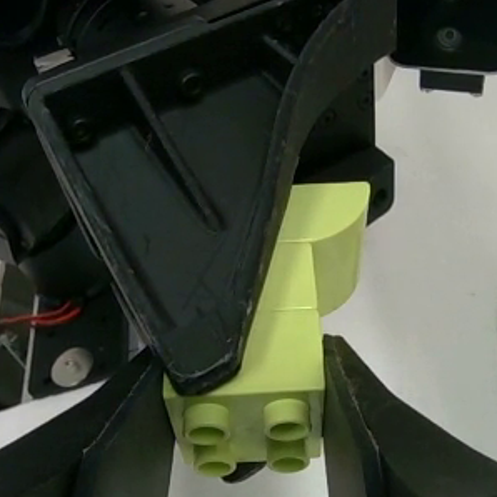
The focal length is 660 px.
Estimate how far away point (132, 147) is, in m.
0.16
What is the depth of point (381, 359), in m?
0.39
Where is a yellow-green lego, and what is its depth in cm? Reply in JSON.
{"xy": [261, 417], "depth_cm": 12.8}
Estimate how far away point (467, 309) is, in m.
0.39
